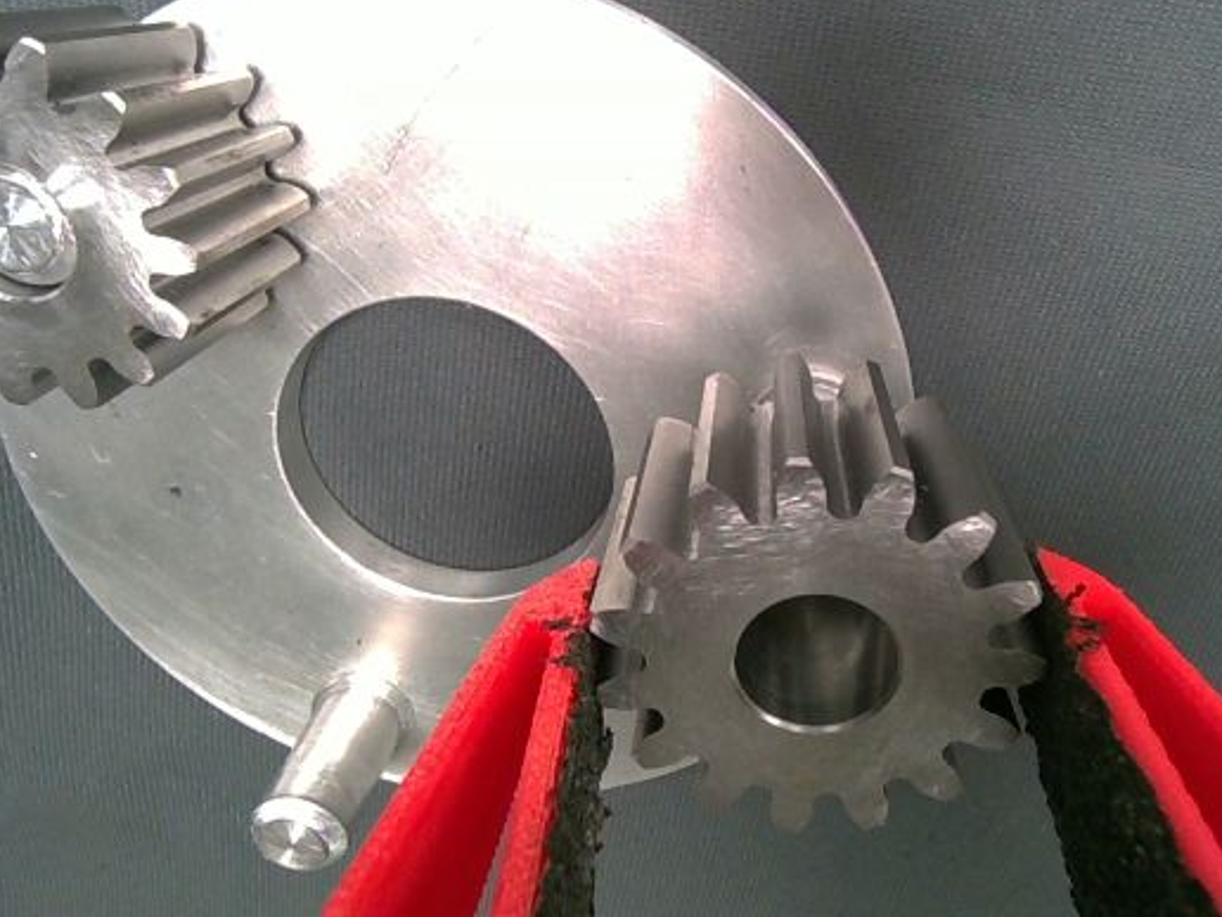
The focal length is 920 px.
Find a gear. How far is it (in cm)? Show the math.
Location: (801, 512)
Opposite edges: (594, 598), (1035, 584)
Size in pixels = sqrt((1035 - 594)**2 + (598 - 584)**2) = 441 px
True size ~ 3.9 cm
Depth = focal length * true size / size in pixels = 920 * 3.9 / 441 = 8.1 cm
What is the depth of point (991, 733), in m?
0.085
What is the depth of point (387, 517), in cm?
14.6
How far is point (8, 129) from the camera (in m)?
0.089
